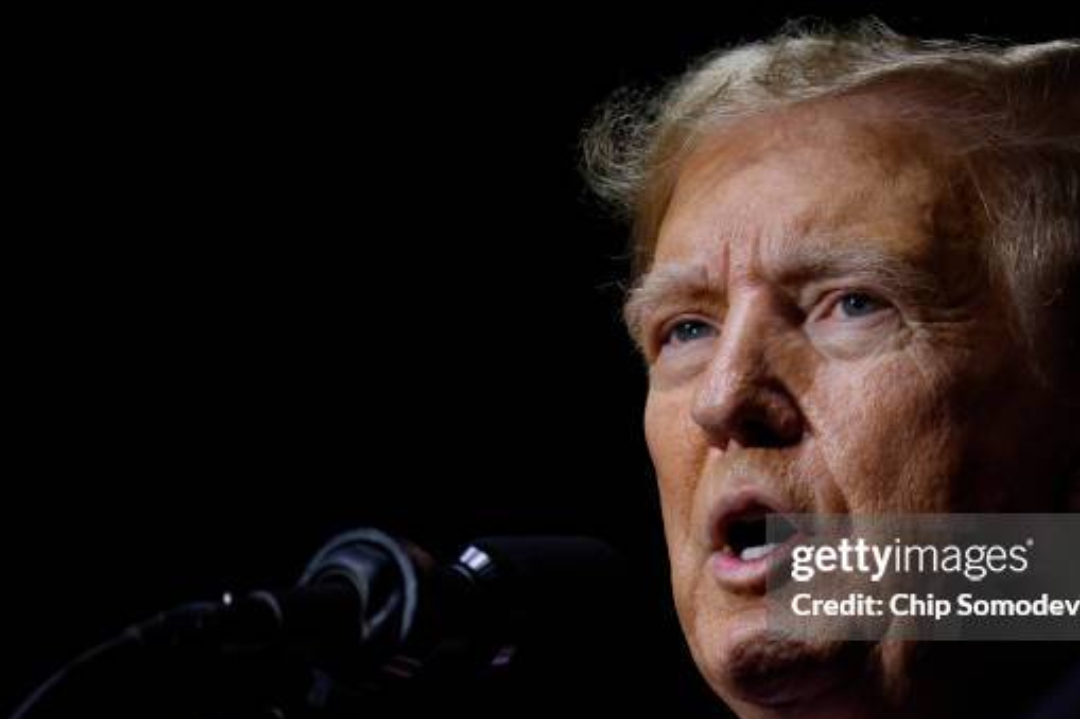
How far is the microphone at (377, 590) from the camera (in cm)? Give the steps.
Edges: (171, 611), (595, 611)
Real span across the view ~ 13.4 cm
Apparent span = 595 - 171 = 424 px
Focal length ~ 9030 px
Depth = focal length * real span / apparent span = 9030 * 13.4 / 424 = 285.4 cm
